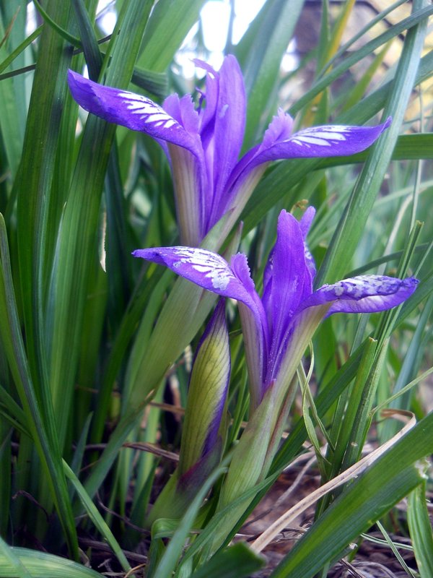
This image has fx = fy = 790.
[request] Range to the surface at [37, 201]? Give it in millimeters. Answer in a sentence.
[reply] Along the camera's viewing axis, the surface at [37, 201] is 143 millimeters out.
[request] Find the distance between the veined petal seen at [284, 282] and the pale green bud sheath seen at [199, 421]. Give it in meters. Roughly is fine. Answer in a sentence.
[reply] The Euclidean distance from the veined petal seen at [284, 282] to the pale green bud sheath seen at [199, 421] measures 0.03 meters.
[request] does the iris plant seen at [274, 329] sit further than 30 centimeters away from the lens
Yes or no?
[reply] no
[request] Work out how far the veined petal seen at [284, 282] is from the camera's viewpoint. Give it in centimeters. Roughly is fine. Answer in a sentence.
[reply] The estimated depth of the veined petal seen at [284, 282] from the camera is 14 centimeters.
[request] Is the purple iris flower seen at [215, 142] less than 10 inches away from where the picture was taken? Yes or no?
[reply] yes
